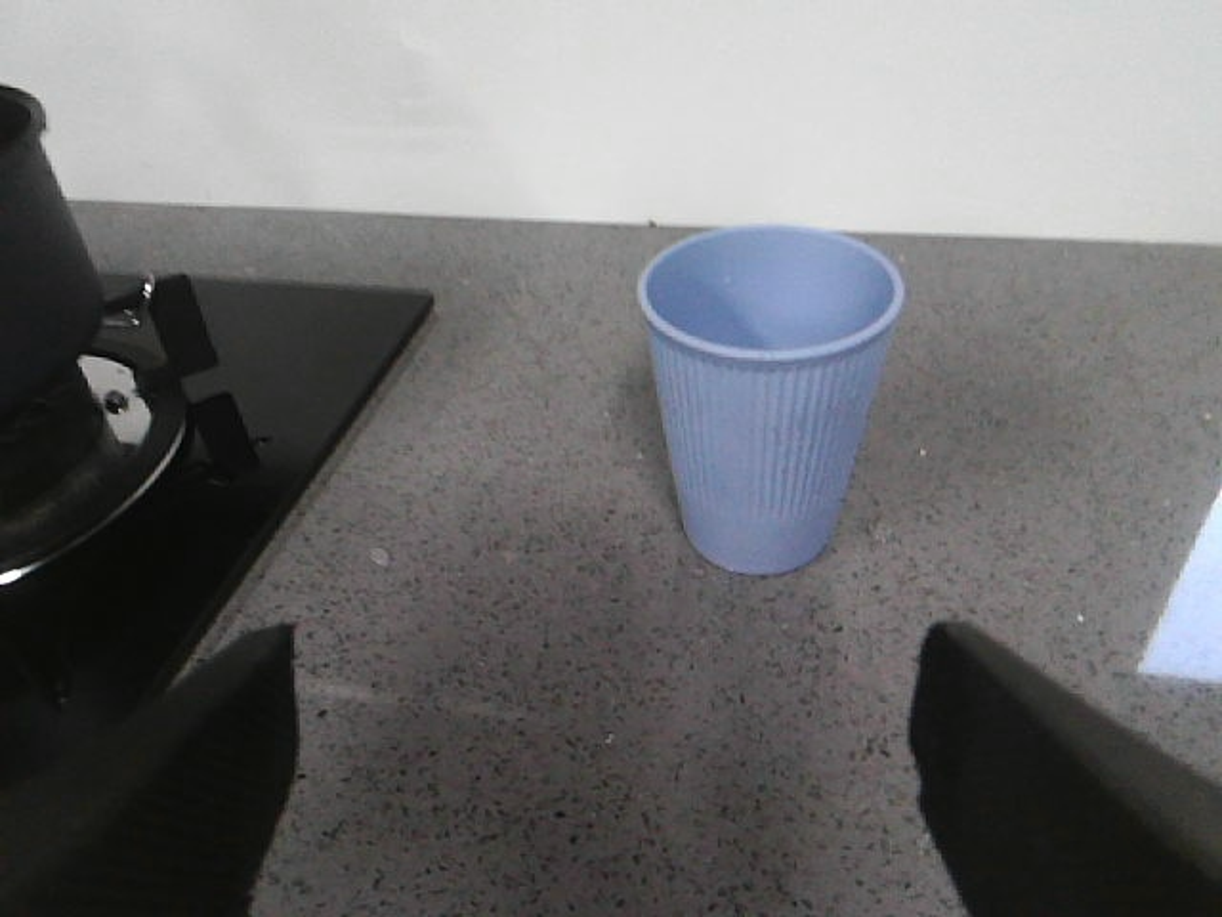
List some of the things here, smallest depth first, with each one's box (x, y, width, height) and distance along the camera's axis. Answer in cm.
1. blue plastic cup: [638, 225, 265, 348]; 32.9 cm
2. black pot: [0, 86, 103, 336]; 34.1 cm
3. black gas stove: [0, 277, 432, 508]; 43.8 cm

